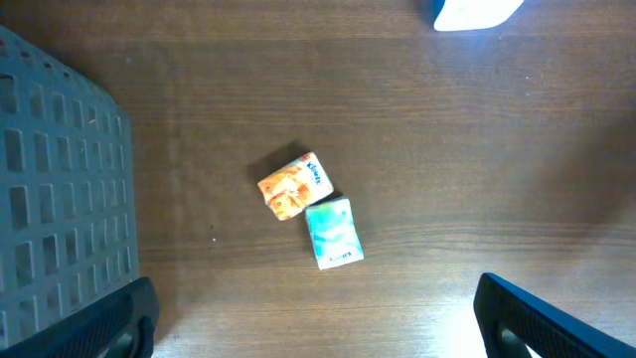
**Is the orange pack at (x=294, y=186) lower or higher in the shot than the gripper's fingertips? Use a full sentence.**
The orange pack at (x=294, y=186) is higher in the shot.

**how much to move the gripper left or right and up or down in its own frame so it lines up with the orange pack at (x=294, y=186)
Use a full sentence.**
The alignment correction needed for the orange pack at (x=294, y=186) in gripper coordinates is 1.1 inches left and 3.9 inches down.

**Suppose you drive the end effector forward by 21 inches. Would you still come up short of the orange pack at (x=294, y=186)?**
no

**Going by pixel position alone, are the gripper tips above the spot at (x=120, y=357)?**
Yes.

